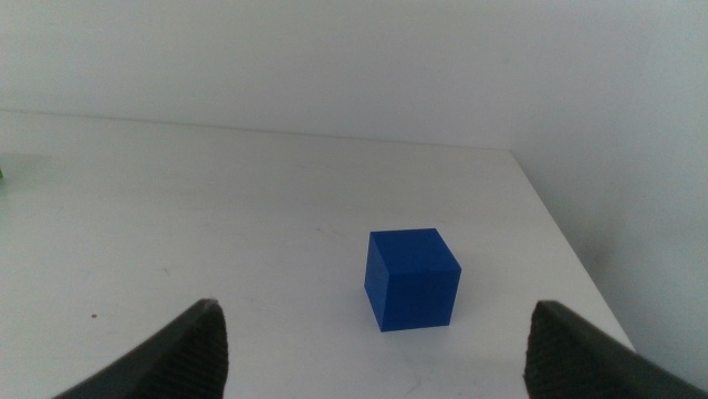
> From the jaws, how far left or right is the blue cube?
3.0 cm right.
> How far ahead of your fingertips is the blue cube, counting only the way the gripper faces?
18.8 cm.
